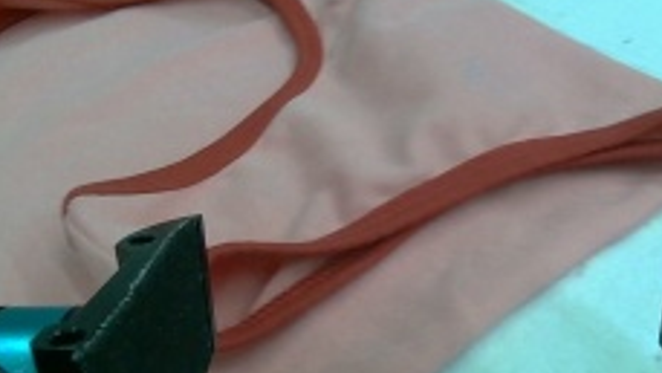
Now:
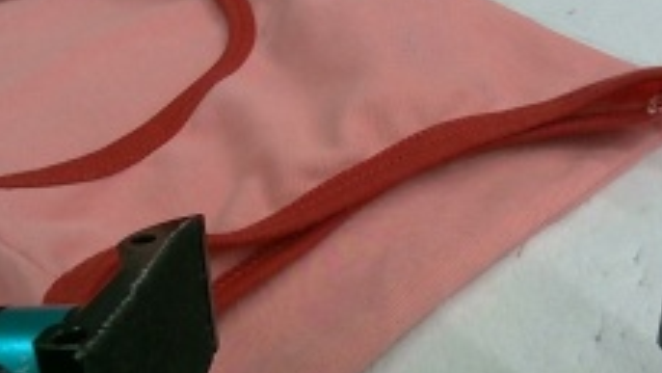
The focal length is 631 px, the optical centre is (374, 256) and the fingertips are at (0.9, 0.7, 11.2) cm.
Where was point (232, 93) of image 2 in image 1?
[303, 112]
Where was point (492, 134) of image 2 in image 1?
[555, 157]
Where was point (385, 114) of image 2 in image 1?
[452, 135]
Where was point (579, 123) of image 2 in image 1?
[639, 149]
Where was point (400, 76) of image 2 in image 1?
[465, 99]
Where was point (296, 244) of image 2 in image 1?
[365, 256]
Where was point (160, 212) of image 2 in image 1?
[236, 220]
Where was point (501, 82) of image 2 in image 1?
[562, 107]
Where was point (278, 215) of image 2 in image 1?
[349, 228]
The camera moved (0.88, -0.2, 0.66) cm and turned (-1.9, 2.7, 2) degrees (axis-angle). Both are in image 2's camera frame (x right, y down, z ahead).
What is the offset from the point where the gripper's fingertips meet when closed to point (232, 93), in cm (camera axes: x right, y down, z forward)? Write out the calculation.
Match in image 1: (303, 112)
Lens distortion: small
Without the rotation = (303, 112) rotated by (1.9, -2.7, -2) degrees = (267, 92)
Shift in x = 267 - 232 = 35 px
Pixels from centre = 267 - 374 = -107 px
Depth = (focal length * move right - pixels from centre * move ahead) / shift = (631 * 0.88 - (-107) * 0.66) / 35 = (555.28 - (-70.62)) / 35 = 625.9 / 35 = 17.9 cm
Right of the camera = (x - centre x) * depth / focal length = (232 - 374) * 17.9 / 631 = -4.0 cm
Down from the camera = (y - centre y) * depth / focal length = (93 - 256) * 17.9 / 631 = -4.6 cm
Offset = (right, down, depth) - fingertips = (-4.0, -4.6, 17.9) - (0.9, 0.7, 11.2) = (-4.9, -5.3, 6.7) cm
Between the fingers? no
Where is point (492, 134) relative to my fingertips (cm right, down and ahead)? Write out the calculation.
Match in image 1: (555, 157)
Lens distortion: small
Without the rotation = (555, 157) rotated by (1.9, -2.7, -2) degrees = (520, 131)
Shift in x = 520 - 492 = 28 px
Pixels from centre = 520 - 374 = 146 px
Depth = (focal length * move right - pixels from centre * move ahead) / shift = (631 * 0.88 - 146 * 0.66) / 28 = (555.28 - 96.36) / 28 = 458.92 / 28 = 16.4 cm
Right of the camera = (x - centre x) * depth / focal length = (492 - 374) * 16.4 / 631 = 3.1 cm
Down from the camera = (y - centre y) * depth / focal length = (134 - 256) * 16.4 / 631 = -3.2 cm
Offset = (right, down, depth) - fingertips = (3.1, -3.2, 16.4) - (0.9, 0.7, 11.2) = (2.2, -3.9, 5.2) cm
Between the fingers? no
